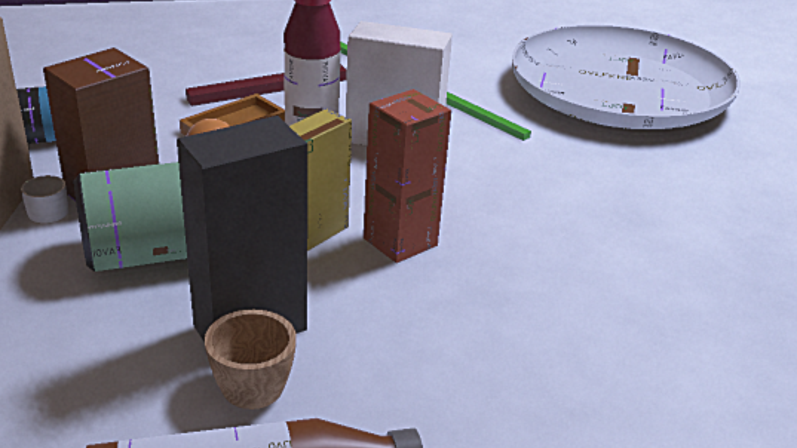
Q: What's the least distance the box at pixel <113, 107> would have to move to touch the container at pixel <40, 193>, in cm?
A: 0.7 centimeters
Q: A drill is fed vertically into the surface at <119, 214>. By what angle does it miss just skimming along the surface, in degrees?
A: 37 degrees
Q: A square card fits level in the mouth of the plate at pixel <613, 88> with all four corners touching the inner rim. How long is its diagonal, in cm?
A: 19.9 centimeters
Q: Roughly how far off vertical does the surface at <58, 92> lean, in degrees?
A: 0 degrees
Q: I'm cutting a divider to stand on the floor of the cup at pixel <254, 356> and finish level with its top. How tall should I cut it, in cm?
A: 3.2 centimeters
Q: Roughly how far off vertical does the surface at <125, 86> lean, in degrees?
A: 0 degrees
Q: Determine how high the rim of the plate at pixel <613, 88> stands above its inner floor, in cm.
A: 2.1 centimeters
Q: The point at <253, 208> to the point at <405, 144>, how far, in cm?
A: 12.8 centimeters
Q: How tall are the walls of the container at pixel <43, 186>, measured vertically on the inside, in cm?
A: 2.0 centimeters
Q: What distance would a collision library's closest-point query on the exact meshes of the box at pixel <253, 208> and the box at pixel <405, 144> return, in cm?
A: 8.7 centimeters
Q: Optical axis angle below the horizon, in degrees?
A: 33 degrees
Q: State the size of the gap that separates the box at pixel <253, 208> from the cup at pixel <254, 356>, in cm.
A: 0.5 centimeters
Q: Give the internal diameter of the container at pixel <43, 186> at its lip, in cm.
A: 2.9 centimeters
